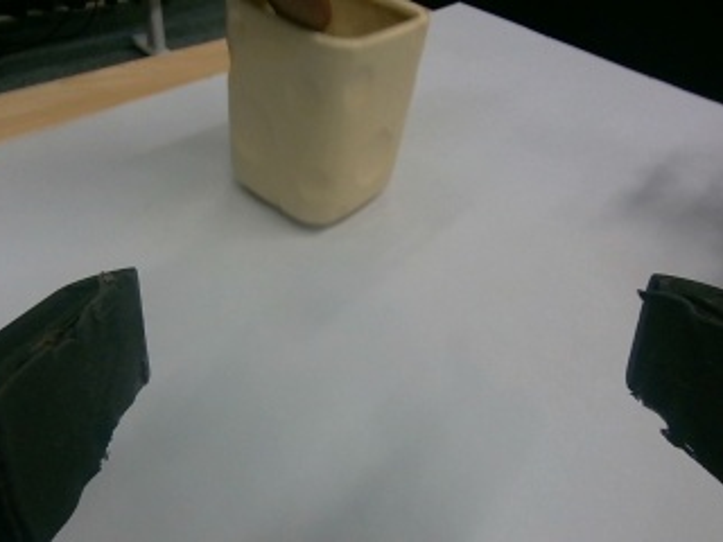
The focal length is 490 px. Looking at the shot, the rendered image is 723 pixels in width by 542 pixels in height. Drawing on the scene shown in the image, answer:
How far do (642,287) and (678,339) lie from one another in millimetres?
252

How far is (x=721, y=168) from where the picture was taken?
429 mm

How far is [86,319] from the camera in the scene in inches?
2.72

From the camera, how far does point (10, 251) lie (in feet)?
0.776

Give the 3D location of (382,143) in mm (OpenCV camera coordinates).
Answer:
(12, -72, 277)

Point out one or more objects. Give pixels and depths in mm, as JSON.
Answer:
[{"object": "cup", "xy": [326, 107], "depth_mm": 228}]

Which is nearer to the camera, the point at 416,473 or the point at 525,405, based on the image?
the point at 416,473

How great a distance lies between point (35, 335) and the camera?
0.062 metres

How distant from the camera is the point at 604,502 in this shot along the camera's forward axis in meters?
0.201

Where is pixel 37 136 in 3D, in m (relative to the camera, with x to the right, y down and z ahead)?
(-0.210, -0.087, 0.307)

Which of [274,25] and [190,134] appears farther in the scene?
[190,134]

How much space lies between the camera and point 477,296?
27.1cm

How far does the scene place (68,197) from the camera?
271mm

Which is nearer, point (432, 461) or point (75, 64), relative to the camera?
point (432, 461)

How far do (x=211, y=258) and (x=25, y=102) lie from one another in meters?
0.243

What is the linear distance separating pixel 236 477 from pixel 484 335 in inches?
5.42

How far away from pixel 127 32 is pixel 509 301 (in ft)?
6.744

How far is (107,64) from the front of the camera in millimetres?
1638
